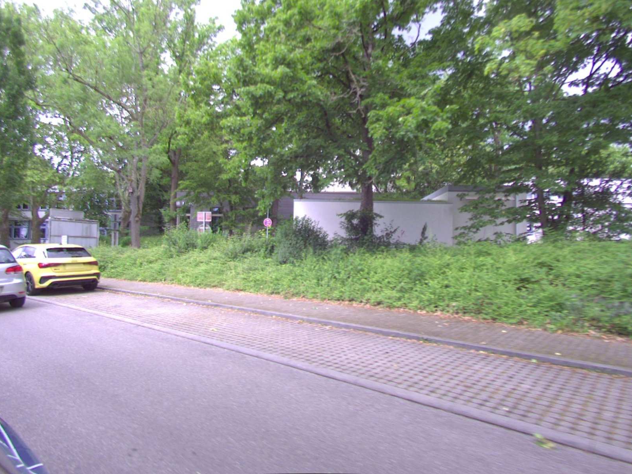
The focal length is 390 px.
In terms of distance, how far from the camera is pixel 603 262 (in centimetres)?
689

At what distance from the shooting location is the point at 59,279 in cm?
1077

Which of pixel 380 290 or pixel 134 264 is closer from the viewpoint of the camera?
pixel 380 290

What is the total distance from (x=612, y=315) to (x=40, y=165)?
40.8 meters

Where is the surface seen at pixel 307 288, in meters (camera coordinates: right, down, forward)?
(-0.20, 1.26, 9.94)

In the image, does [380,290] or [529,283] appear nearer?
[529,283]

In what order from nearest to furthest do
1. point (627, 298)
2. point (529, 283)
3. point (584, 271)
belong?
point (627, 298) → point (584, 271) → point (529, 283)

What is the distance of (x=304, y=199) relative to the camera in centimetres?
1607

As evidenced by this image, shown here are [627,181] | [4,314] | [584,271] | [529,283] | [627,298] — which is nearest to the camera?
[627,298]

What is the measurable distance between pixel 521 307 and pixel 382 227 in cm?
946

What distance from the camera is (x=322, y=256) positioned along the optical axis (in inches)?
436

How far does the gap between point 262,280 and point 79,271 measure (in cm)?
530

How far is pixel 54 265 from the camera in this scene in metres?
10.8

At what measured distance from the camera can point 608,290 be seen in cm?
617

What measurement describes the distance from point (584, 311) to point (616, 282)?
69 centimetres

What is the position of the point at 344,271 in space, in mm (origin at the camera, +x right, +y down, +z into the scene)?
(696, 812, 9569)

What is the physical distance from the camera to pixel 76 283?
11.2 m

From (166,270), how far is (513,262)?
37.0 ft

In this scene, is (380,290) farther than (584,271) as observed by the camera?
Yes

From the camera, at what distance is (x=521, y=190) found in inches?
542

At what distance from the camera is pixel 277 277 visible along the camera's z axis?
422 inches

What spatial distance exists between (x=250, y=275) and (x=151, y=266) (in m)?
5.29

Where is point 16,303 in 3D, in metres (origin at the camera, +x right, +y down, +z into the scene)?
(-6.47, 1.39, 8.52)
